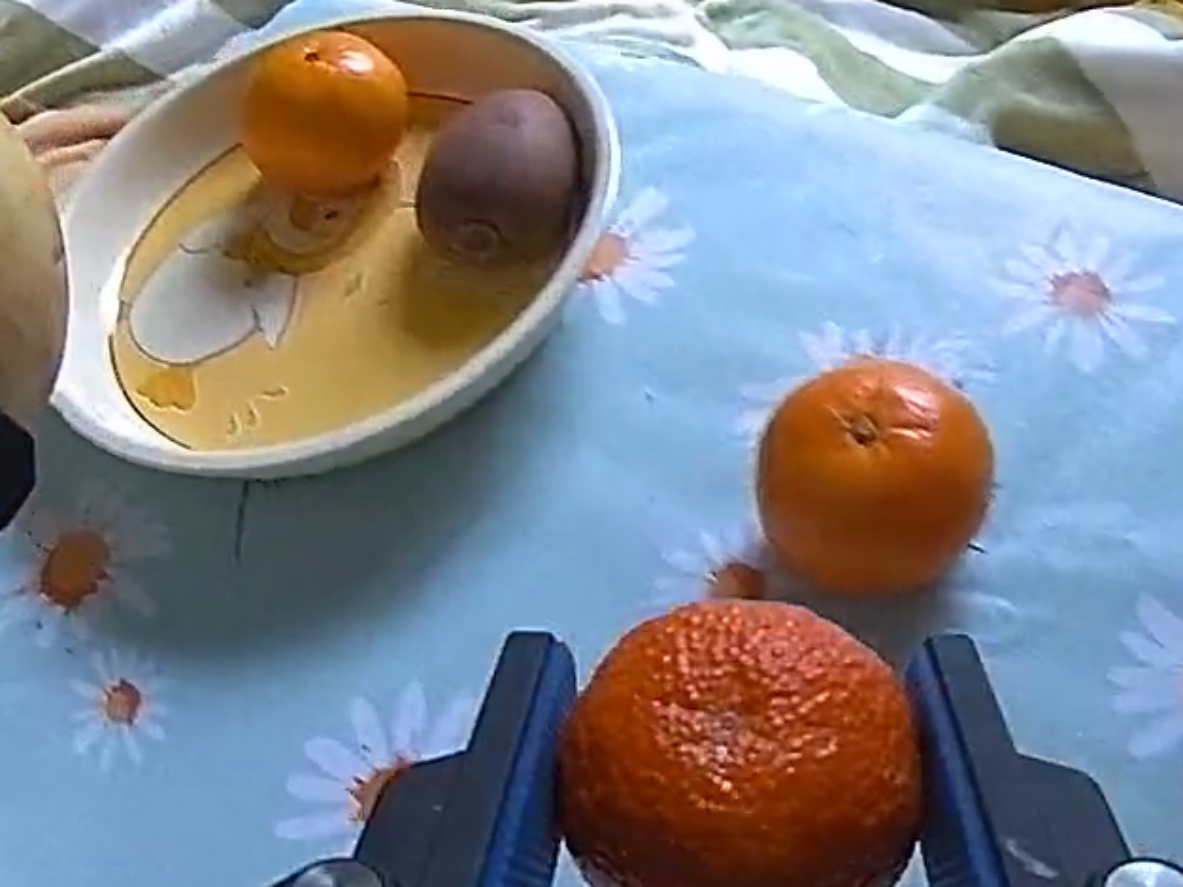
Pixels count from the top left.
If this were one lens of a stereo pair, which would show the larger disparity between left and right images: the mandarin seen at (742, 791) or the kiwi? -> The mandarin
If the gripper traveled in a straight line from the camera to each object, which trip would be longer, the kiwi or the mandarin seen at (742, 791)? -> The kiwi
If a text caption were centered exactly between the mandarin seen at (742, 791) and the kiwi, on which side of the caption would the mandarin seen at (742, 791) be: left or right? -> Right
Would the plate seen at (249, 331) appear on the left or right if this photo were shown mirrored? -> Right
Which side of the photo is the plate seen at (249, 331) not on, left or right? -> Right
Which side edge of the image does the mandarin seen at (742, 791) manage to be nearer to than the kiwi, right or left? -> Right
